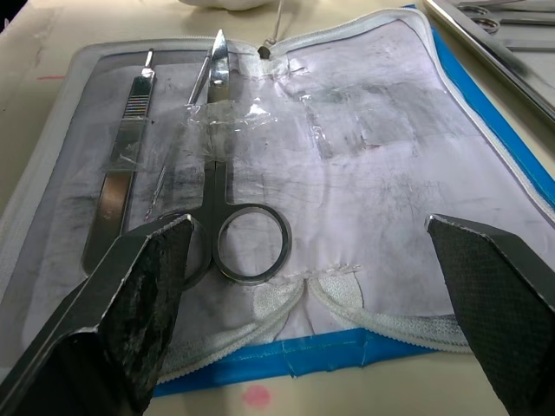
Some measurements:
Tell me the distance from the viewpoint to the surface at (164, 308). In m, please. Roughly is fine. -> around 0.08 m
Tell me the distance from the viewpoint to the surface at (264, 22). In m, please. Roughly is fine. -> around 0.20 m
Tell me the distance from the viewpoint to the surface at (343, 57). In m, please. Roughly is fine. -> around 0.16 m
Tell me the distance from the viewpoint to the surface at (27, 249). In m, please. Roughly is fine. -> around 0.09 m
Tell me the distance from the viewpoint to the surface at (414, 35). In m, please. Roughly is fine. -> around 0.16 m
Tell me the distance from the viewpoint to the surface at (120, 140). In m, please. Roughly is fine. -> around 0.12 m
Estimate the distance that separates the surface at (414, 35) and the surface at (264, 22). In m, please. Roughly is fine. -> around 0.09 m
